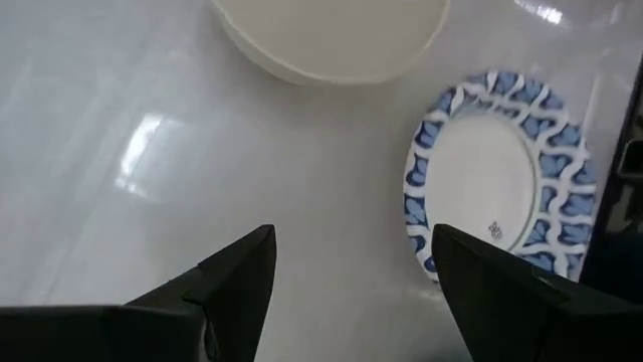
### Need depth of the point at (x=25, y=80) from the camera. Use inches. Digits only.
7.2

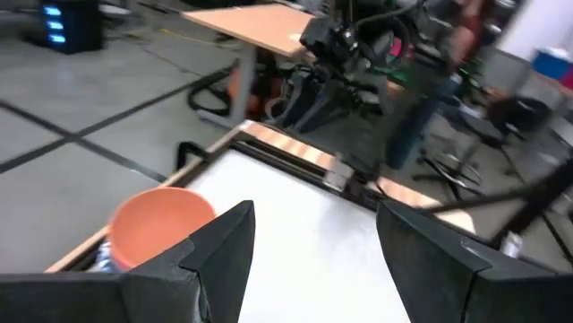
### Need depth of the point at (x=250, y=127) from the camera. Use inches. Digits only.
38.6

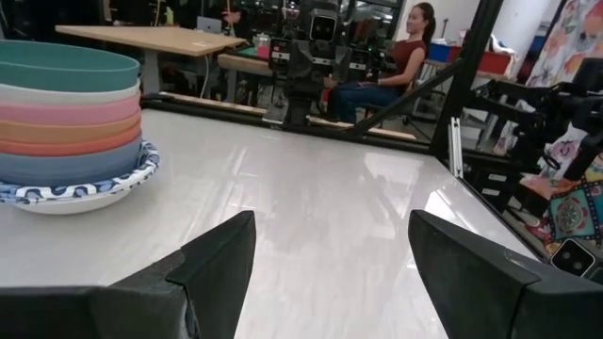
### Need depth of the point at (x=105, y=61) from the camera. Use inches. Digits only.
14.7

